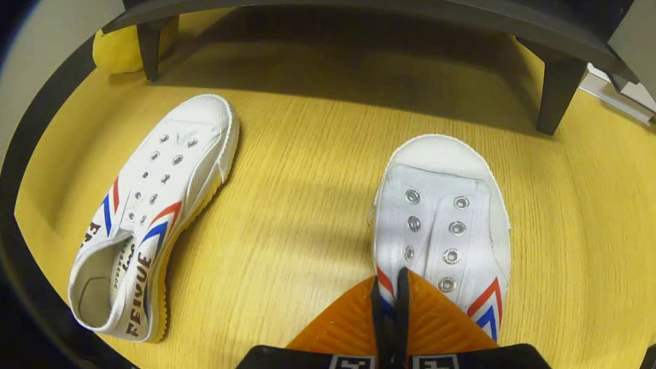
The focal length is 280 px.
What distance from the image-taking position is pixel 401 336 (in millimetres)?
87

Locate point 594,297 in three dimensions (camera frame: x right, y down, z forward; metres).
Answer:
(0.200, 0.112, 0.118)

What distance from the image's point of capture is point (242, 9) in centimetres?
35.2

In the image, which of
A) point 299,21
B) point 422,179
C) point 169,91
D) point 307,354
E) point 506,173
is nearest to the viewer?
point 307,354

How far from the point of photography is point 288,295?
16.2cm

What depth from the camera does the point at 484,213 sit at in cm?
13.7

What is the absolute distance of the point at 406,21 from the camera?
30.3cm

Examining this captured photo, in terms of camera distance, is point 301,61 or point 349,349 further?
point 301,61

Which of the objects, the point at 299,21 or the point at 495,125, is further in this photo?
the point at 299,21

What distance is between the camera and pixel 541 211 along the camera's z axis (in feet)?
0.54

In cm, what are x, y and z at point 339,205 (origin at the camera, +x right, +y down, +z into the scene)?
(0.8, 1.6, 18.8)

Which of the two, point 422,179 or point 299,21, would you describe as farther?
point 299,21

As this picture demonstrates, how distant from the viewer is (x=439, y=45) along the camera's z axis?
0.27m

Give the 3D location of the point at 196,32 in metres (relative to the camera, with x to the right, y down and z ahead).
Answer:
(-0.229, -0.259, 0.333)

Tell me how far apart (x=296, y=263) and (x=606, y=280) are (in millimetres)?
251

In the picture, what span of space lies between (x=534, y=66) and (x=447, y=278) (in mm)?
335

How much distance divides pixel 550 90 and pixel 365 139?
0.580 feet

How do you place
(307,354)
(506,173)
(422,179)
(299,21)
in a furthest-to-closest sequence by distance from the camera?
(299,21)
(506,173)
(422,179)
(307,354)

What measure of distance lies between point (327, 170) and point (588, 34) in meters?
0.24

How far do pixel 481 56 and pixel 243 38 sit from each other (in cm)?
30.9

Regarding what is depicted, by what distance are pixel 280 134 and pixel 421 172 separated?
123mm

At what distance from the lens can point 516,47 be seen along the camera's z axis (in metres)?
0.27

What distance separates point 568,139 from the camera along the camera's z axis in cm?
19.3
